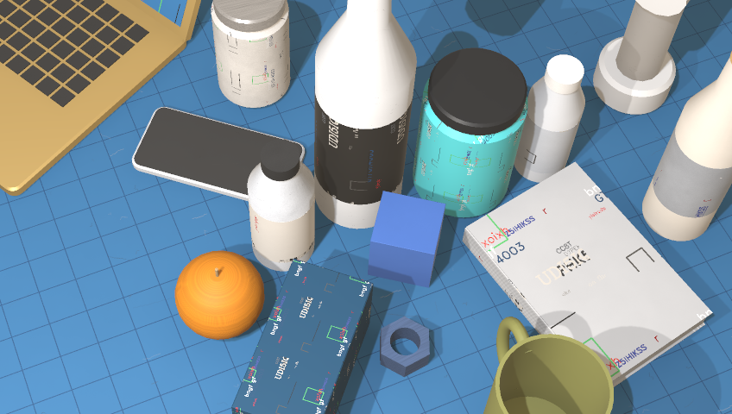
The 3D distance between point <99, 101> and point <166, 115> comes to 61 mm.
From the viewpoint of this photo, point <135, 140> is 1102 mm away.
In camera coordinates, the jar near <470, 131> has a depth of 963 mm.
